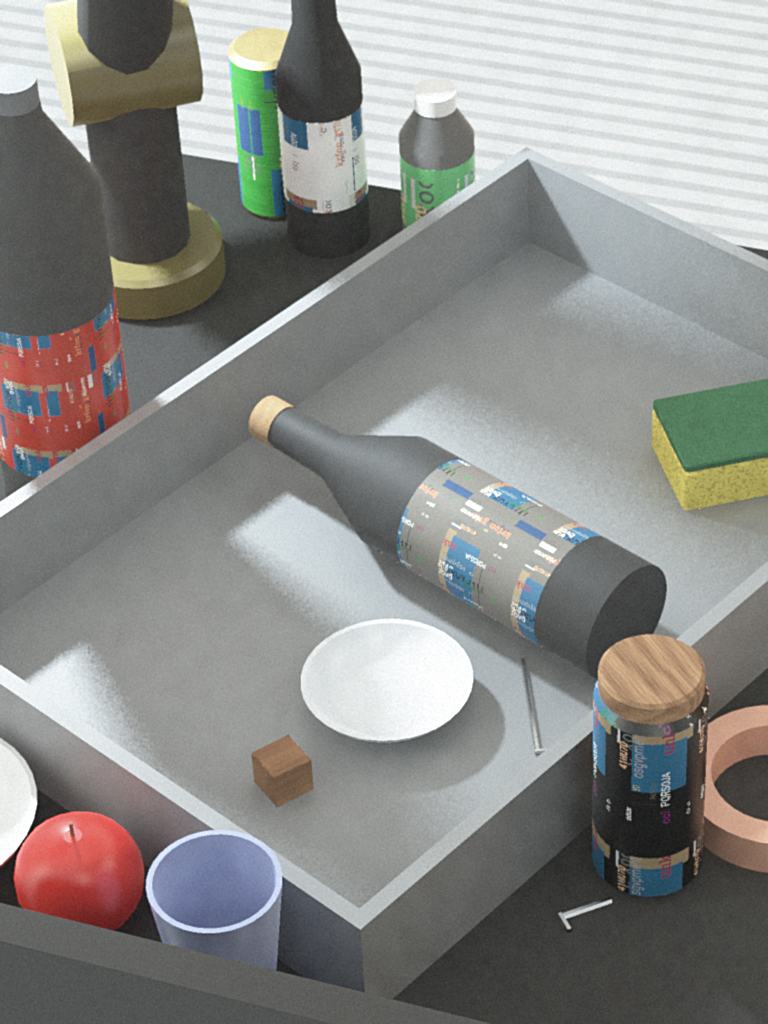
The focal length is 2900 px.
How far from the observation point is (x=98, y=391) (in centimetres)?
180.9

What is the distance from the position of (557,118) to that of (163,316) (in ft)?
5.639

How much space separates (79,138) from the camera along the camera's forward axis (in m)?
3.673

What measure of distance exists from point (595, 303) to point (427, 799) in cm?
48.1

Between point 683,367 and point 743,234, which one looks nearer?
point 683,367

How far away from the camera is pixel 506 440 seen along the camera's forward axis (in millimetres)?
1907

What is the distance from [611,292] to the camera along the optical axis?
2023mm

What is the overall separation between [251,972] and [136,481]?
63.9 cm

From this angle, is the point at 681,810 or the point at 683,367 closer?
the point at 681,810

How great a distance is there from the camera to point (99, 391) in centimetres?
180.9

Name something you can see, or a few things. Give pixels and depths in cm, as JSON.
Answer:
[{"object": "cup", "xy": [218, 896], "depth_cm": 155.6}, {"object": "bottle", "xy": [477, 536], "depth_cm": 173.5}]

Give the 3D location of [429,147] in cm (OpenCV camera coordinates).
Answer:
(3.2, -25.4, 201.4)

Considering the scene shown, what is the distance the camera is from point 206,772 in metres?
1.692

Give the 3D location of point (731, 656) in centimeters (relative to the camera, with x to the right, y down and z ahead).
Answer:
(20.4, 8.5, 169.7)

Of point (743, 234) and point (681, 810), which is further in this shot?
point (743, 234)

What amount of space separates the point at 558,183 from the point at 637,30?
6.065 feet

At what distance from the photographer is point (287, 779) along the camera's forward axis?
1.659m

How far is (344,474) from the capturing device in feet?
5.915
